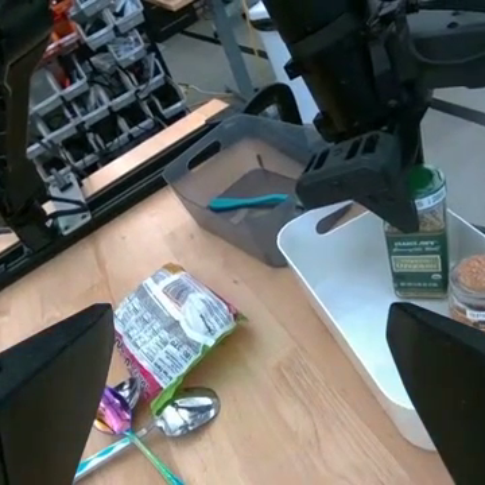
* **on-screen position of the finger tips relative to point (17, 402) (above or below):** above
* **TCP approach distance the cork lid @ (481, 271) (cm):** 18
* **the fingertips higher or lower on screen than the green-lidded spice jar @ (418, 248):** lower
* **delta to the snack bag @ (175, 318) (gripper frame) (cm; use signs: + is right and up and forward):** (-4, -16, 27)
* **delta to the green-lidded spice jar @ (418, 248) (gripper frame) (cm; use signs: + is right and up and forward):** (15, -6, 21)
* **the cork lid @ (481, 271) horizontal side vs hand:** right
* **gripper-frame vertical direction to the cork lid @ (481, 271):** down
